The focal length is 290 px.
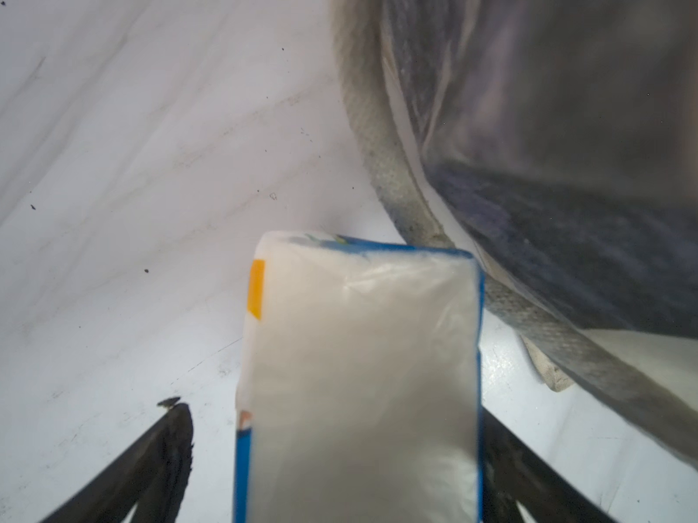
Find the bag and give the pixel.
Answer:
(593, 227)

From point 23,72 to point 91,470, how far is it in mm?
252

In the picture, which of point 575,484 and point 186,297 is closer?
point 186,297

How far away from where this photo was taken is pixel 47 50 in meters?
0.183

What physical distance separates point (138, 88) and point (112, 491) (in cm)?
22.6

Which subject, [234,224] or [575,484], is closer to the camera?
[234,224]

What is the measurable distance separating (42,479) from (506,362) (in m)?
0.319

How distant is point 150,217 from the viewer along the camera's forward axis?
18.9 cm

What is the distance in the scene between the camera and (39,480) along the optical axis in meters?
0.175

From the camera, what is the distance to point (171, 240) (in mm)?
191

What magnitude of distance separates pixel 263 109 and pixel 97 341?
0.184 m

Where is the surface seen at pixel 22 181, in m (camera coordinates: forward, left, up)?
(0.178, 0.217, 0.050)

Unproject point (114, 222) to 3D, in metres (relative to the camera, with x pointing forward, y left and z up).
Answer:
(0.186, 0.158, 0.025)

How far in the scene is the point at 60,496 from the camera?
17.7 centimetres

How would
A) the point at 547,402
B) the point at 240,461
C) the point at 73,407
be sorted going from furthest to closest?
the point at 547,402 > the point at 73,407 > the point at 240,461

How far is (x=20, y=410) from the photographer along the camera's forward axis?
0.573 feet

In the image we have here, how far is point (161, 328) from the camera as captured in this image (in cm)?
18.9

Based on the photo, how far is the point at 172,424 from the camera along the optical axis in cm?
8.2
